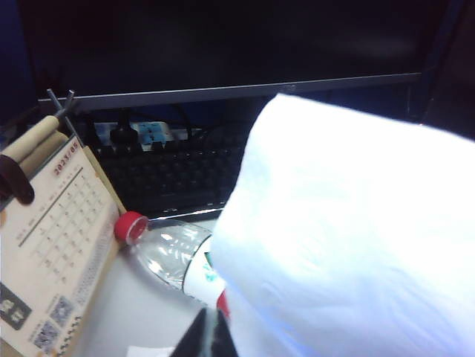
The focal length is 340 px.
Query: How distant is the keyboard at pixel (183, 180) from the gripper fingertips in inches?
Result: About 13.8 inches.
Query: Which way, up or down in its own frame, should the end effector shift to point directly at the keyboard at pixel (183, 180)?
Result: Down.
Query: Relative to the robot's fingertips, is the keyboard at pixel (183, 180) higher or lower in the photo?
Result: Higher.
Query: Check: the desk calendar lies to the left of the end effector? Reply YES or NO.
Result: YES.
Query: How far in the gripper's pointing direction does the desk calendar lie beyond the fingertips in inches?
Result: About 5.8 inches.
